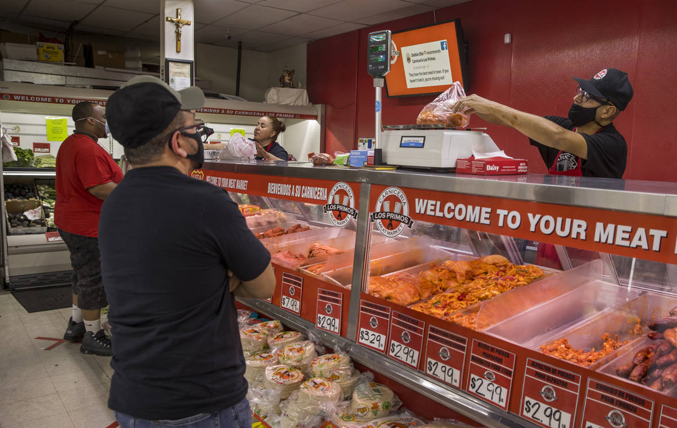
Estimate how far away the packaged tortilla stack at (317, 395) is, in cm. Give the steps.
Endpoints: (297, 395), (343, 395)
Actual span ~ 19.9 cm
Apparent span = 343 - 297 = 46 px
Focal length ~ 490 px
Distance from the camera = focal length * actual span / apparent span = 490 * 19.9 / 46 = 212.0 cm
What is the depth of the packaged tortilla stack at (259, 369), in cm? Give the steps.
Endpoints: (245, 361), (277, 361)
Actual span ~ 16.2 cm
Apparent span = 277 - 245 = 32 px
Distance from the camera = focal length * actual span / apparent span = 490 * 16.2 / 32 = 248.1 cm
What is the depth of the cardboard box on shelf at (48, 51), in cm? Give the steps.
Endpoints: (37, 51), (64, 53)
Actual span ~ 37.0 cm
Apparent span = sqrt((64 - 37)**2 + (53 - 51)**2) = 27 px
Distance from the camera = focal length * actual span / apparent span = 490 * 37.0 / 27 = 671.5 cm
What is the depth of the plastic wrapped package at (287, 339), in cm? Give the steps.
Endpoints: (268, 344), (300, 332)
Actual span ~ 18.3 cm
Apparent span = sqrt((300 - 268)**2 + (344 - 332)**2) = 34 px
Distance from the camera = focal length * actual span / apparent span = 490 * 18.3 / 34 = 263.7 cm
